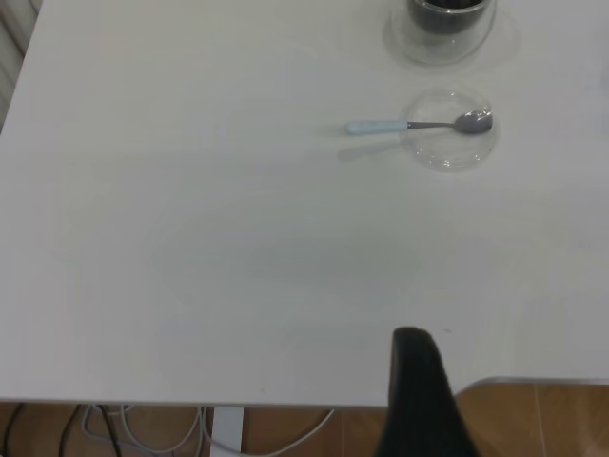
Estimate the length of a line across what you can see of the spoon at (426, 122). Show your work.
Physical span ≈ 13.5 cm
Edge pixels: (348, 123), (492, 122)
Apparent span = sqrt((492 - 348)^2 + (123 - 122)^2) = 144 px
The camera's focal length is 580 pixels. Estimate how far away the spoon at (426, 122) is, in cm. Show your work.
Distance = focal length * physical span / apparent span = 580 * 13.5 / 144 = 54.4 cm
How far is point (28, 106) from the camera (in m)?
0.582
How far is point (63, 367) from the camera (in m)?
0.472
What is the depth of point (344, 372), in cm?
46.2
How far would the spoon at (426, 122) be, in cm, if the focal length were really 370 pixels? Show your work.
Distance = focal length * physical span / apparent span = 370 * 13.5 / 144 = 34.7 cm
